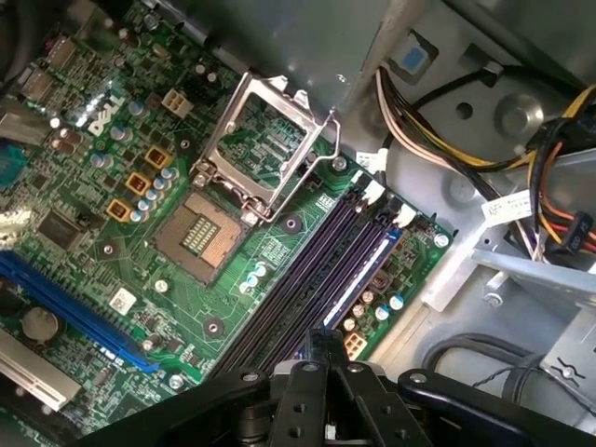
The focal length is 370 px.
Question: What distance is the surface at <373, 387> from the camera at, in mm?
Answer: Around 104 millimeters.

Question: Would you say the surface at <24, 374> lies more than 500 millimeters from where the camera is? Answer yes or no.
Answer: no

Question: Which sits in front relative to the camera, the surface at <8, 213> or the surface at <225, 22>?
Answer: The surface at <225, 22> is nearer.

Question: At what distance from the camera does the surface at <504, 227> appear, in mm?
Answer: Estimated at 212 millimeters.

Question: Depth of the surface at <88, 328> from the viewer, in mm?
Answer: 201 millimeters or so.

